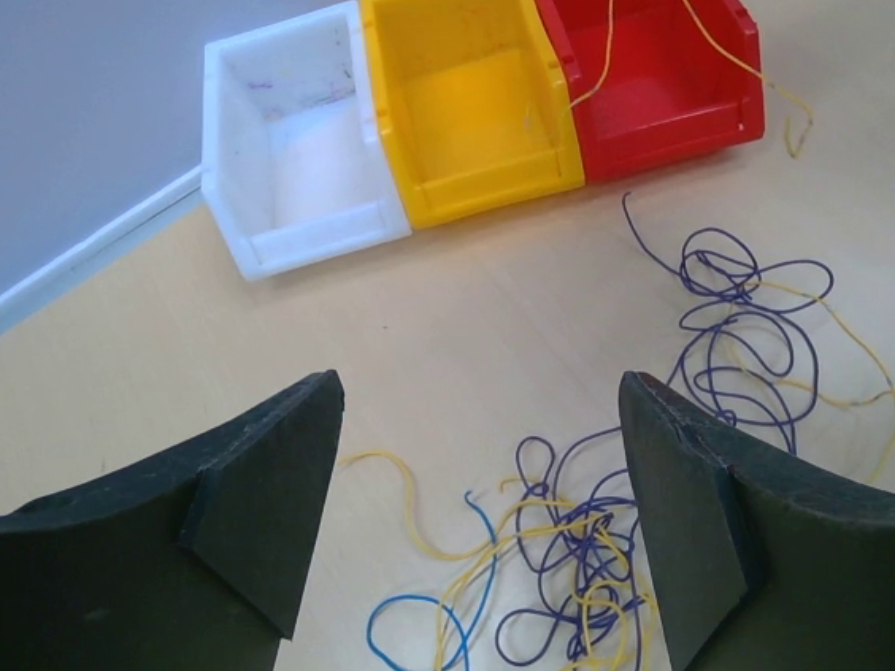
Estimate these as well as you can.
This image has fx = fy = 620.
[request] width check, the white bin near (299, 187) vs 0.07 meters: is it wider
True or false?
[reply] true
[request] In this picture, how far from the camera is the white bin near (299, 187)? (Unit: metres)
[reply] approx. 0.486 meters
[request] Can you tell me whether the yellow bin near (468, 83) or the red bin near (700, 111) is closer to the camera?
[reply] the red bin
